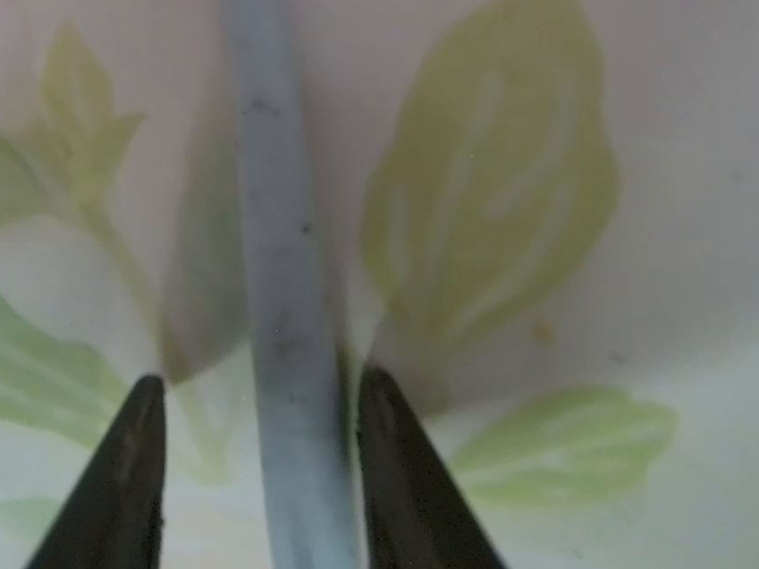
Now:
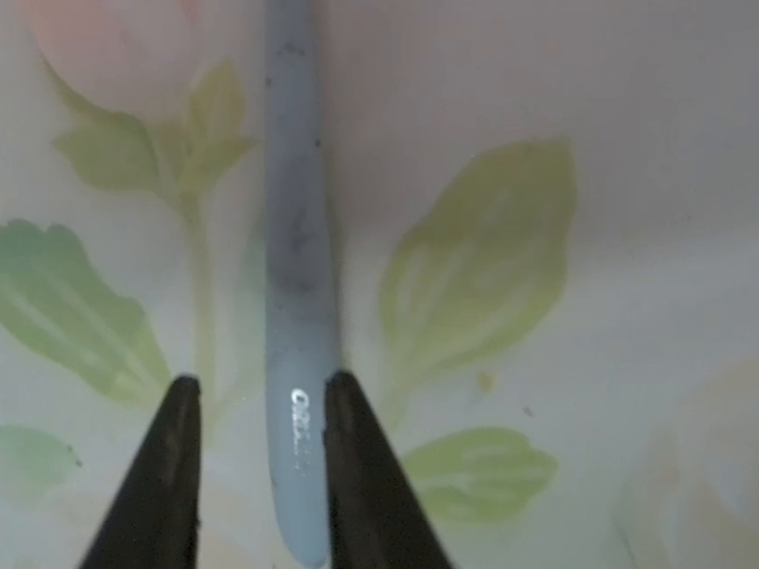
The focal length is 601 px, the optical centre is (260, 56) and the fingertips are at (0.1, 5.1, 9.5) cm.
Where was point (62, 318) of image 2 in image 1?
[15, 379]
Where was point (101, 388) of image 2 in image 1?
[86, 442]
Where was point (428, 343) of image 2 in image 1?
[451, 303]
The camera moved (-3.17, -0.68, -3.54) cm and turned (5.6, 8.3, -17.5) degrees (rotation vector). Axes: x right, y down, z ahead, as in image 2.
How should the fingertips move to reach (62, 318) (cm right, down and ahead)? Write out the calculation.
Match in image 1: (15, 379)
Lens distortion: small
With the camera's turn undone = (15, 379) rotated by (-5.6, -8.3, 17.5) degrees = (-222, 373)
Disparity in x = -222 - 62 = -284 px
Pixels from centre = -222 - 260 = -482 px
Depth = (focal length · move right - pixels from centre · move ahead) / disparity = (601 · (-3.17) - (-482) · (-3.54)) / (-284) = (-1905.17 - 1706.28) / (-284) = -3611.45 / (-284) = 12.7 cm
Right of the camera ≈ -4.2 cm
Down from the camera ≈ 5.2 cm
Offset = (right, down, depth) - fingertips = (-4.2, 5.2, 12.7) - (0.1, 5.1, 9.5) = (-4.3, 0.1, 3.2) cm
If I closed now, would that point be between the fingertips? no
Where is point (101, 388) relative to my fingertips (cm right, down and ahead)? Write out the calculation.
Match in image 1: (86, 442)
Lens distortion: small
With the camera's turn undone = (86, 442) rotated by (-5.6, -8.3, 17.5) degrees = (-165, 466)
Disparity in x = -165 - 101 = -266 px
Pixels from centre = -165 - 260 = -425 px
Depth = (focal length · move right - pixels from centre · move ahead) / disparity = (601 · (-3.17) - (-425) · (-3.54)) / (-266) = (-1905.17 - 1504.5) / (-266) = -3409.67 / (-266) = 12.8 cm
Right of the camera ≈ -3.4 cm
Down from the camera ≈ 6.6 cm
Offset = (right, down, depth) - fingertips = (-3.4, 6.6, 12.8) - (0.1, 5.1, 9.5) = (-3.5, 1.5, 3.3) cm
If I closed now, would that point be between the fingertips? no
